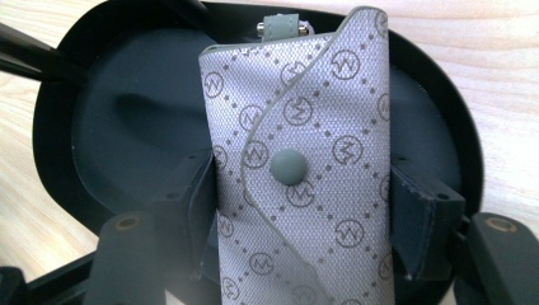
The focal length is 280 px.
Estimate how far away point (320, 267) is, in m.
0.082
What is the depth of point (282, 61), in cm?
7.8
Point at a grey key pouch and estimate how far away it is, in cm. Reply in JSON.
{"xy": [299, 172], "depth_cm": 7.9}
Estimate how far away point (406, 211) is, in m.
0.076
